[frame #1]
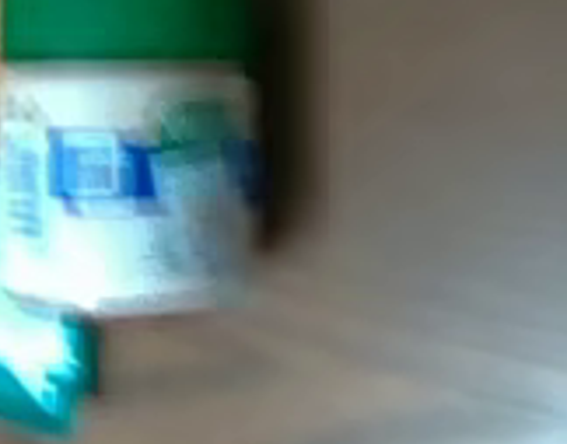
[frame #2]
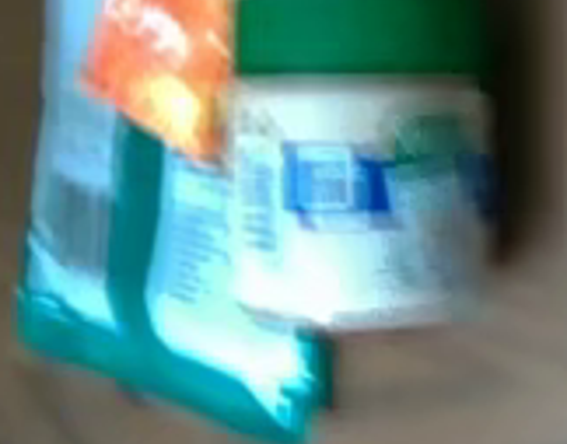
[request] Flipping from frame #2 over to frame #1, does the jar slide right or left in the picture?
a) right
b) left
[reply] b) left
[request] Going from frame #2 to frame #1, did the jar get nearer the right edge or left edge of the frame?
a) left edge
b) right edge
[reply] a) left edge
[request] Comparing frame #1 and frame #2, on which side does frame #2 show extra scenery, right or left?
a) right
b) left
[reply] b) left
